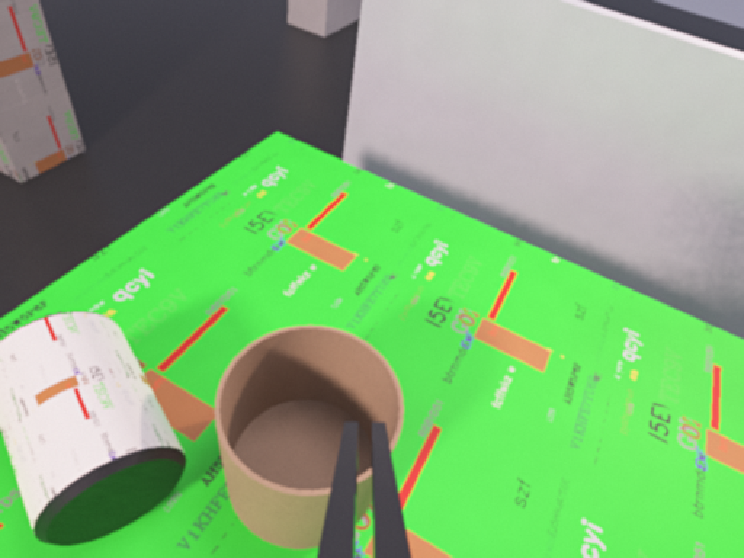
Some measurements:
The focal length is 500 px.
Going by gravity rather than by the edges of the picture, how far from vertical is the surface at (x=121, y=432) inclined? 68 deg.
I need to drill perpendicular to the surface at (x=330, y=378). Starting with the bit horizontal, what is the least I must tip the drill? 0 deg.
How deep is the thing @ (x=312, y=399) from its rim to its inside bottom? 8.2 centimeters.
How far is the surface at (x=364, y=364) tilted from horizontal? 90 deg.
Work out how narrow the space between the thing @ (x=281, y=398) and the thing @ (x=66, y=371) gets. 1.9 centimeters.
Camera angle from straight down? 44 deg.
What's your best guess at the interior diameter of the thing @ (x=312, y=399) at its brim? 9.2 centimeters.
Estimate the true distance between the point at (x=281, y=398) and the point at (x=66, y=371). 13.0 centimeters.
